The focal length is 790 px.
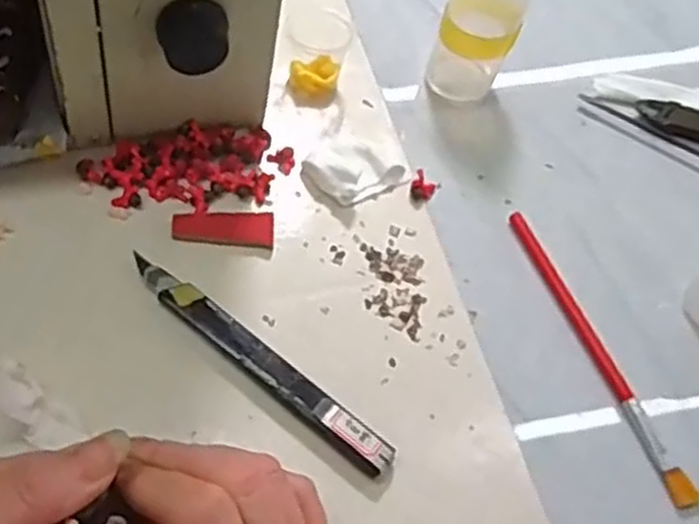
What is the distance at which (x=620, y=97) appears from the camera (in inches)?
18.25

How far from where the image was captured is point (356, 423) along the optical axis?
33.7 cm

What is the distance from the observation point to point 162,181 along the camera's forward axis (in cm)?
38.7

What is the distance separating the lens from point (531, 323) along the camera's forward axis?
38.7 centimetres

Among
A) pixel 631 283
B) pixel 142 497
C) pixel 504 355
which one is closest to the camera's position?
pixel 142 497

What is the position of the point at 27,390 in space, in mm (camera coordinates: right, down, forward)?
(-134, 54, 313)

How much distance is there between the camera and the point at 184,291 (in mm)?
356

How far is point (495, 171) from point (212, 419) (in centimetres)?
20.0

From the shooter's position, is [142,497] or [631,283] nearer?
[142,497]

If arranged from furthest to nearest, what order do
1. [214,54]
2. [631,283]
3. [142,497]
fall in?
[631,283], [214,54], [142,497]

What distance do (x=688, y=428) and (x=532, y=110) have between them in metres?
0.18

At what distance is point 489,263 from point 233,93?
0.15 meters

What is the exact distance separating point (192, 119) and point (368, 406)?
0.559ft

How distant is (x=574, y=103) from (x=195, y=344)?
0.25m

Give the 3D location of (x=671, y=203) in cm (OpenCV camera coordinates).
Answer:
(16.1, -3.1, 44.3)

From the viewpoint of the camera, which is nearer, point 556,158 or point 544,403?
point 544,403

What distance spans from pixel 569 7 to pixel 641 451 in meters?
0.27

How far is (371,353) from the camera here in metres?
0.36

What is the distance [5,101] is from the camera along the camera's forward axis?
1.212 ft

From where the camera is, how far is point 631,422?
1.201 feet

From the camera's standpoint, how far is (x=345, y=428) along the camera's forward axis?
1.097ft

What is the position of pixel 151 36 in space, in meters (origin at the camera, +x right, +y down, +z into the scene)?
(-0.088, -0.101, 0.339)

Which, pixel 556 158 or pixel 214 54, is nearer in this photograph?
pixel 214 54
